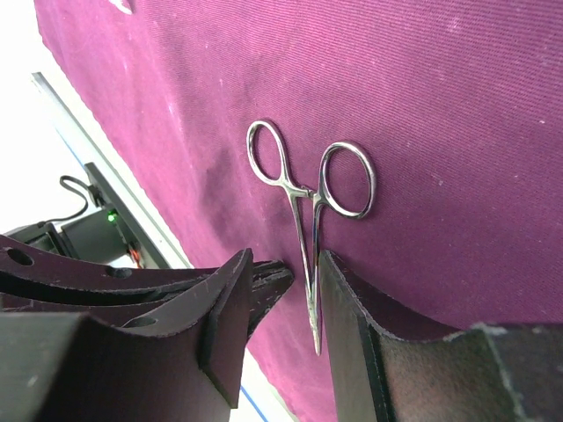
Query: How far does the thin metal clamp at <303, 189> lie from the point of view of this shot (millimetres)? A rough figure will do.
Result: 139
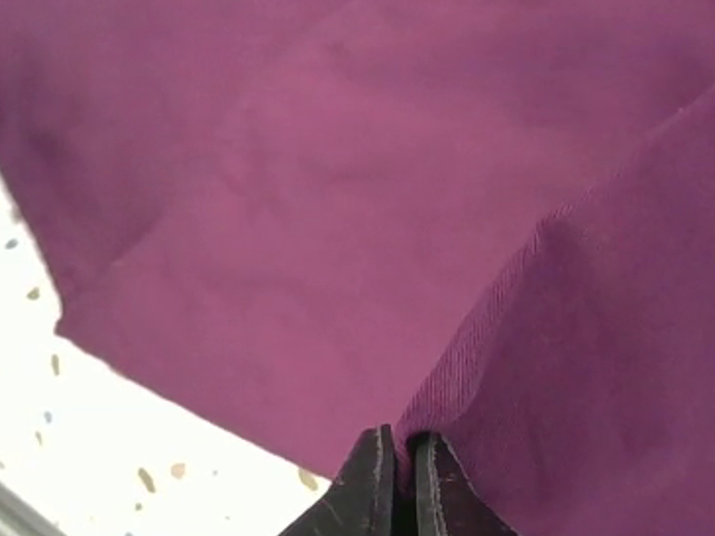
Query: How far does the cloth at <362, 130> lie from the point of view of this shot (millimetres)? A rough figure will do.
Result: 279
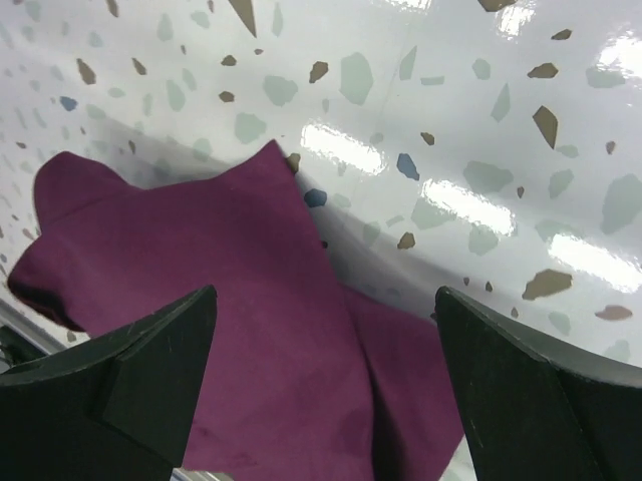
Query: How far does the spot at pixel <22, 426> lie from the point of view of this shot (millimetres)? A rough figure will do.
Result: 56
